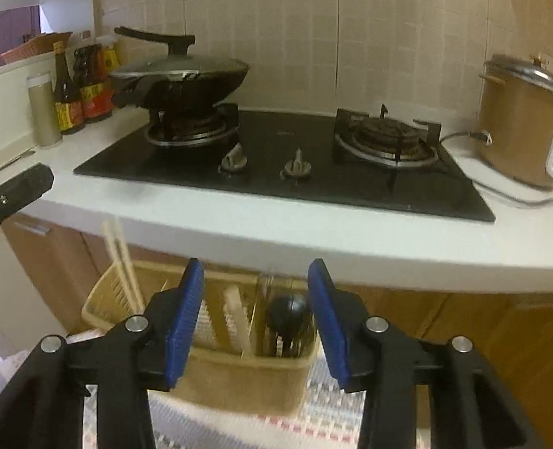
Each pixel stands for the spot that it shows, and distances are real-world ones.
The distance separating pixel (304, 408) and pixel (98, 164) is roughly five hundred twelve millimetres.
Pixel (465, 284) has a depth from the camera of three hundred eleven millimetres.
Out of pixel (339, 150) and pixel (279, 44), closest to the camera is pixel (339, 150).
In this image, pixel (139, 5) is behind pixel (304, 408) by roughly four hundred one millimetres.
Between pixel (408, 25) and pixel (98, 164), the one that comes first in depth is pixel (98, 164).
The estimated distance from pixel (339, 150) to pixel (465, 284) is three hundred twenty-seven millimetres.
